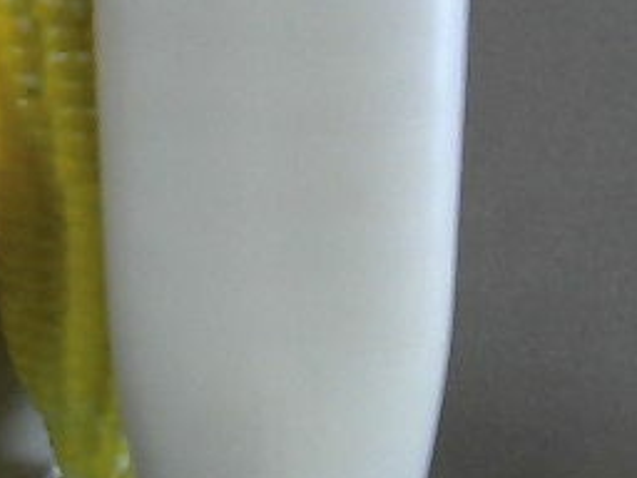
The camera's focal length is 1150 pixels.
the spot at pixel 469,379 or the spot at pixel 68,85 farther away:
spot at pixel 469,379
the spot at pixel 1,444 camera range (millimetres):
202
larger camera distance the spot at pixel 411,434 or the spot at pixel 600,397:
spot at pixel 600,397
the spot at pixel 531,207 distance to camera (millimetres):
215
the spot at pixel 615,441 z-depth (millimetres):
230
